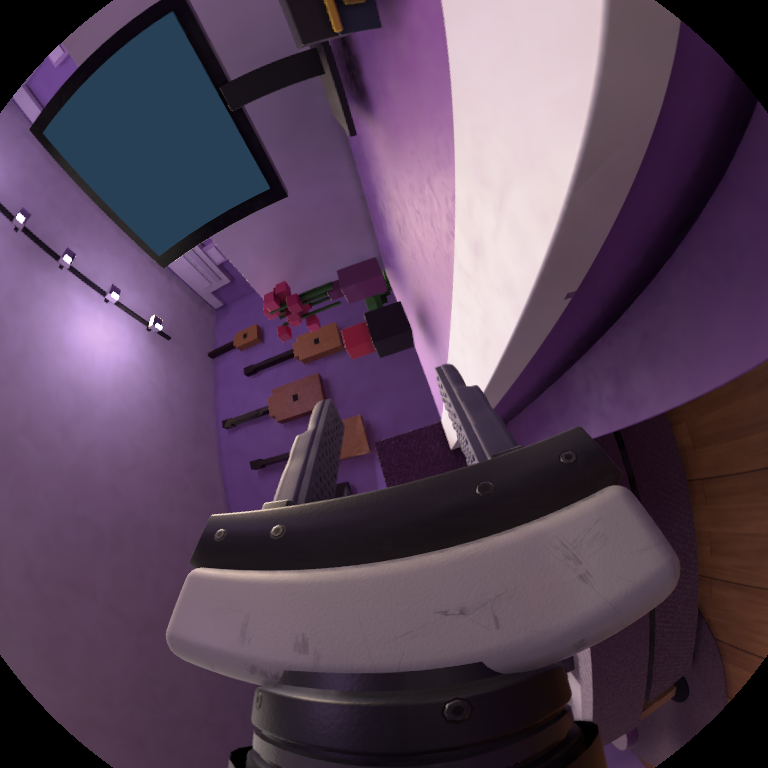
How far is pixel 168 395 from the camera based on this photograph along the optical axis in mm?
3184

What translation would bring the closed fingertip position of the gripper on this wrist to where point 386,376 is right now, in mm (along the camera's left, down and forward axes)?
(-32, -111, 3729)

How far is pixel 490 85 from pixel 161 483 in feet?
13.02

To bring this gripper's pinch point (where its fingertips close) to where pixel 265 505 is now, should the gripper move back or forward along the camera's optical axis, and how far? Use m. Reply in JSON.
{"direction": "back", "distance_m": 0.069}

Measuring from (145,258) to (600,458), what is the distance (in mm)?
5224

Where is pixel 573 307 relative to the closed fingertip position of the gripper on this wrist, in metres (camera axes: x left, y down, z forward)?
(-0.163, -0.074, 0.050)

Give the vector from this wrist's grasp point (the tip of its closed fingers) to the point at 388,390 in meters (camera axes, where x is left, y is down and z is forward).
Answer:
(-0.059, 0.080, 3.658)

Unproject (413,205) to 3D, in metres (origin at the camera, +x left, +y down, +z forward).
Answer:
(-0.052, -0.313, 0.427)

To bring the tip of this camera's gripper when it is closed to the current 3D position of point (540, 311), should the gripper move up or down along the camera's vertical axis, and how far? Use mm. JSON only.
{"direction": "up", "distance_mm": 52}

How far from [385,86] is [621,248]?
0.38 metres

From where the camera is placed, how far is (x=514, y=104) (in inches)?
2.52

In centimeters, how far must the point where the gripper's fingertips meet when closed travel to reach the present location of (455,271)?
15.7

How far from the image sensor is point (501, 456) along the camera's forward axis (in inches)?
2.42

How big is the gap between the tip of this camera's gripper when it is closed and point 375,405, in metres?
3.63

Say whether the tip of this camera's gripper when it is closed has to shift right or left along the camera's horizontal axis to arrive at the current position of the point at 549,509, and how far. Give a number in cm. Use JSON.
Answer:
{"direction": "right", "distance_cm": 3.0}

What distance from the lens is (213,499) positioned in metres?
3.40

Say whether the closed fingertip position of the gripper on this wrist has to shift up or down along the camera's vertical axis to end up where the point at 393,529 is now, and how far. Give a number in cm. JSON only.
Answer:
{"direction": "down", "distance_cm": 2.2}

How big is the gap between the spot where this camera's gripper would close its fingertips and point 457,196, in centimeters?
14.8

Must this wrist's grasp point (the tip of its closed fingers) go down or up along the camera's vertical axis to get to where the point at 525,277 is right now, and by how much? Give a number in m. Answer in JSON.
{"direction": "up", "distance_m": 0.064}

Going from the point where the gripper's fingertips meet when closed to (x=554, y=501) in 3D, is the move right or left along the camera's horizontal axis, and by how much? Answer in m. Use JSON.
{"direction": "right", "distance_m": 0.032}
